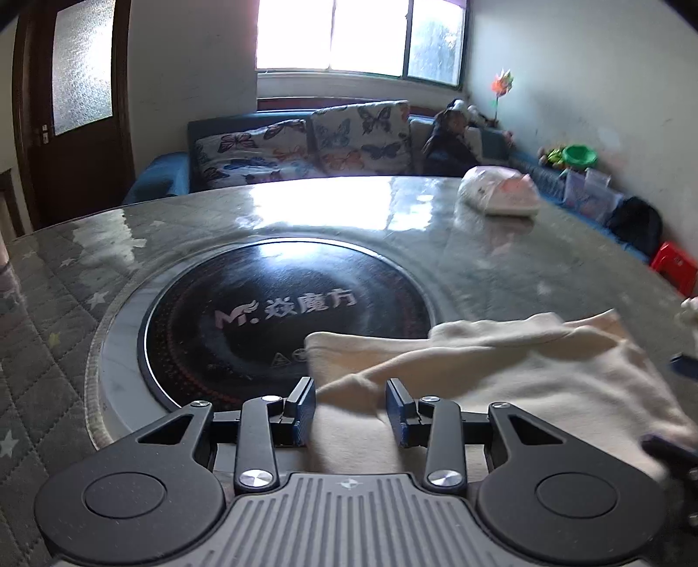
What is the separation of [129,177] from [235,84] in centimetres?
81.0

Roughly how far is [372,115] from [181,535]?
1.960 meters

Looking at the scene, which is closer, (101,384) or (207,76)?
(101,384)

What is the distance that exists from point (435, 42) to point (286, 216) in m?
3.113

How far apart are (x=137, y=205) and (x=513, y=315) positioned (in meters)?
0.539

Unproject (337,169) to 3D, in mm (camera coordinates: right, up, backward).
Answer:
(-71, 757, -1673)

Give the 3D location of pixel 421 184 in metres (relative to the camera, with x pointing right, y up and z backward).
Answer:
(0.126, 0.217, -0.537)

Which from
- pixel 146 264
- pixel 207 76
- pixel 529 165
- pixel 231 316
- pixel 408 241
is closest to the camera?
pixel 231 316

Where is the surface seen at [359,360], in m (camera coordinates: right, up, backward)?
(0.005, -0.031, -0.187)

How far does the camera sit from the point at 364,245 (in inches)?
13.13

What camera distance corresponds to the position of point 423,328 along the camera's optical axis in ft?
0.777

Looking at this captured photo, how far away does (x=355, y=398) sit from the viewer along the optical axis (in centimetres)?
15.6

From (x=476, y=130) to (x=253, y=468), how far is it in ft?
7.968

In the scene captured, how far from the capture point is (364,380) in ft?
0.540

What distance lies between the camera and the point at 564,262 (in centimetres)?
34.5

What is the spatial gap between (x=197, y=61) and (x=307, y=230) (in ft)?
5.711

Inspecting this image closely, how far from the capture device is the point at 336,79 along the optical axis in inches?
81.65

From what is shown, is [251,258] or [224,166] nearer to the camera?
[251,258]

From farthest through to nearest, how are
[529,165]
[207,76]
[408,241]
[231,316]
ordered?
[529,165], [207,76], [408,241], [231,316]

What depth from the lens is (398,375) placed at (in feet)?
0.557

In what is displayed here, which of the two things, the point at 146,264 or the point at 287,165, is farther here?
the point at 287,165

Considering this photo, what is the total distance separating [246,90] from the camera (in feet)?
4.841

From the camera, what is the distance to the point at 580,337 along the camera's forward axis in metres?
0.193
